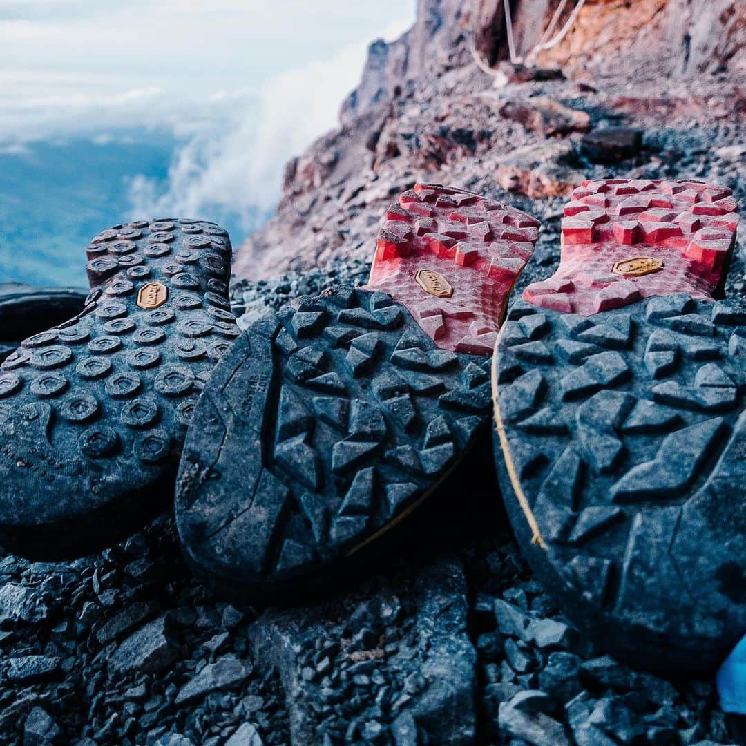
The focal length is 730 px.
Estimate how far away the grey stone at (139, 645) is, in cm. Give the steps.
Edge pixels: (111, 671), (169, 638)
Real size ≈ 2.4 cm
Size in the image = √((169 - 111)² + (671 - 638)²) = 67 px
Depth = focal length × real size / size in the image = 730 × 2.4 / 67 = 26.1 cm
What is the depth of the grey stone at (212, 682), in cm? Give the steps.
Edge pixels: (174, 700), (251, 666)
Real size ≈ 2.9 cm
Size in the image = √((251 - 174)² + (700 - 666)²) = 84 px
Depth = focal length × real size / size in the image = 730 × 2.9 / 84 = 25.2 cm
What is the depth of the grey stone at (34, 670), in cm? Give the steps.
Edge pixels: (0, 673), (60, 663)
Real size ≈ 2.2 cm
Size in the image = √((60 - 0)² + (673 - 663)²) = 61 px
Depth = focal length × real size / size in the image = 730 × 2.2 / 61 = 26.3 cm
